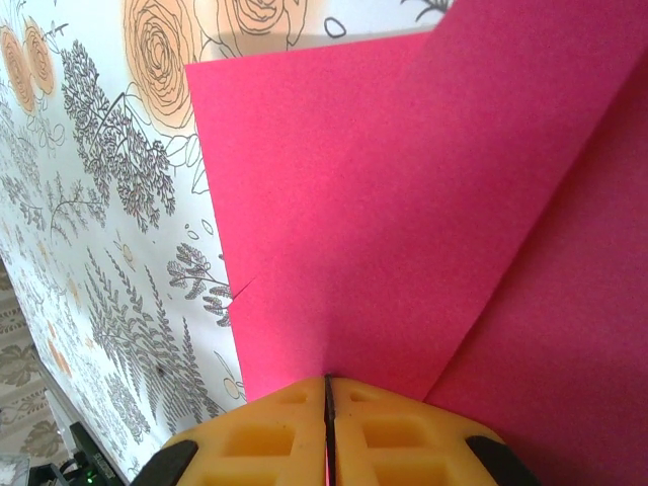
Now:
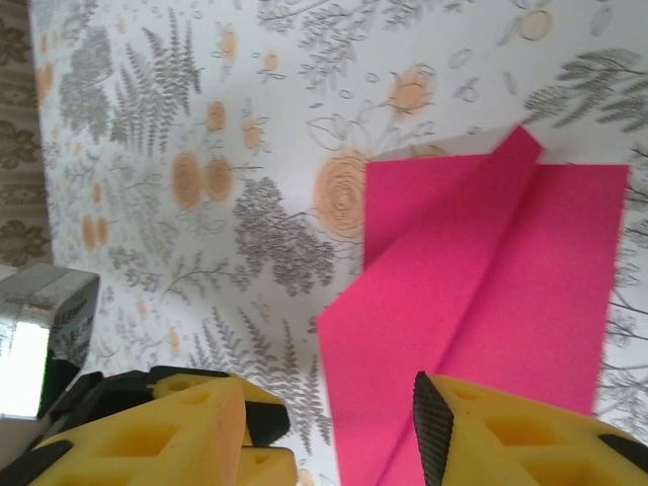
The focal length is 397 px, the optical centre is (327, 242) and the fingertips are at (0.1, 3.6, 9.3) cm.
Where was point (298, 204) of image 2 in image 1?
[115, 79]
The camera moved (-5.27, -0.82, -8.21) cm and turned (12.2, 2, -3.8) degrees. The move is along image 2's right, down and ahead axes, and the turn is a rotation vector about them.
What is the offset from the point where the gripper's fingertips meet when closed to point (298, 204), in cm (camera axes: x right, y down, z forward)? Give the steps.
Match in image 1: (115, 79)
Lens distortion: small
Without the rotation = (115, 79) rotated by (-12.2, -2, 3.8) degrees = (119, 156)
Disparity in x = 119 - 298 = -179 px
Pixels from centre = 119 - 327 = -208 px
Depth = (focal length × move right - pixels from centre × move ahead) / disparity = (397 × (-5.27) - (-208) × (-8.21)) / (-179) = (-2092.19 - 1707.68) / (-179) = -3799.87 / (-179) = 21.2 cm
Right of the camera = (x - centre x) × depth / focal length = (298 - 327) × 21.2 / 397 = -1.5 cm
Down from the camera = (y - centre y) × depth / focal length = (204 - 242) × 21.2 / 397 = -2.0 cm
Offset = (right, down, depth) - fingertips = (-1.5, -2.0, 21.2) - (0.1, 3.6, 9.3) = (-1.6, -5.6, 11.9) cm
If I closed now, would that point be between the fingertips? no
